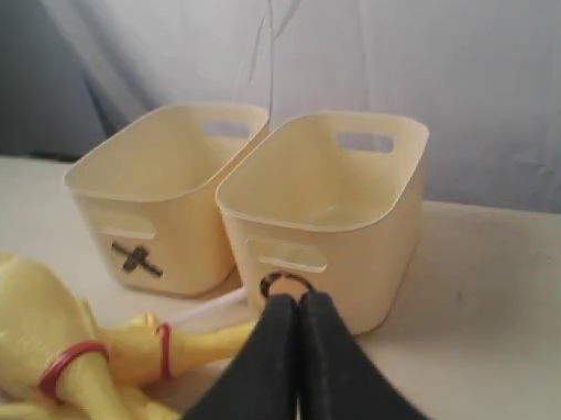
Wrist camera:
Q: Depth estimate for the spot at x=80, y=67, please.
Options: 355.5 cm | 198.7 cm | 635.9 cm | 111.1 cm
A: 111.1 cm
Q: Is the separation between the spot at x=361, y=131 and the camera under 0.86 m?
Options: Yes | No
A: Yes
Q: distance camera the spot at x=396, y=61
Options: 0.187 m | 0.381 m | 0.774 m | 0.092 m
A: 0.774 m
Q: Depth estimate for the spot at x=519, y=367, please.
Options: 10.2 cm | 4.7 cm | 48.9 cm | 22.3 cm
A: 48.9 cm
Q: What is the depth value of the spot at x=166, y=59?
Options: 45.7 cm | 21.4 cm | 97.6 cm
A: 97.6 cm
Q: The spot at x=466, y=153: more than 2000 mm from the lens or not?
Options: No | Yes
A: No
